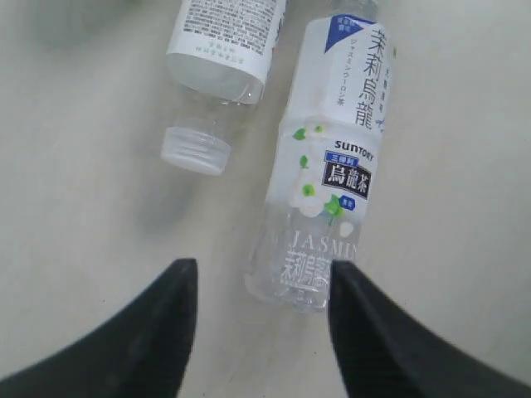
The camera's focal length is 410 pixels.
### Moving forward 22 centimetres along where it's aimed, does the hand stay short of the jasmine bottle at (332,166)?
Options: No | Yes
No

### In image terms, is the jasmine bottle at (332,166) left of the end effector?
Options: No | Yes
No

